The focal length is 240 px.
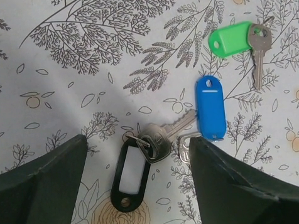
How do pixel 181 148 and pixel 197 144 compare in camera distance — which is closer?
pixel 197 144

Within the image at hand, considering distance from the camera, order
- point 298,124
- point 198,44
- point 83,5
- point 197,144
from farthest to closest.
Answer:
point 298,124 → point 198,44 → point 83,5 → point 197,144

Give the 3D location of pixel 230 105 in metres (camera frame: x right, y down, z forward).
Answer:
(0.062, -0.005, 0.189)

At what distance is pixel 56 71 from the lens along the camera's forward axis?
14.9 centimetres

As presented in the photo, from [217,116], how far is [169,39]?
0.065 m

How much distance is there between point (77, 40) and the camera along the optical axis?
0.507ft

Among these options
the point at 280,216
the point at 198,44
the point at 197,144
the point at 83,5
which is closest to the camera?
the point at 280,216

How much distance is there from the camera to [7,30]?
0.141 metres

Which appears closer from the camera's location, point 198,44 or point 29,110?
point 29,110

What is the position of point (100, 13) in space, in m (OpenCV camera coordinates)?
(-0.033, -0.065, 0.161)

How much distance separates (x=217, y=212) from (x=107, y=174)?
0.078 meters

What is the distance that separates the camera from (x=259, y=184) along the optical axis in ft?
0.255

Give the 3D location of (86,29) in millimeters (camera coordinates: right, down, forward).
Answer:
(-41, -54, 157)

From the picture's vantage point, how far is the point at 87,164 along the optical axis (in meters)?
0.151

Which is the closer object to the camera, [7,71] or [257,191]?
[257,191]

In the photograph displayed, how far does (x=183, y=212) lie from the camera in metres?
0.169

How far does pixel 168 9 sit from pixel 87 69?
0.075m

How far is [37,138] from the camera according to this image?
0.143 meters

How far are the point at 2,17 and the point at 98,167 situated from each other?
0.353 feet

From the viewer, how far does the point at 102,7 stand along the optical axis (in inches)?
6.36

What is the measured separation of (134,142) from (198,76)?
6.9 cm

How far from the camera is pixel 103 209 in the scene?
15.2 cm
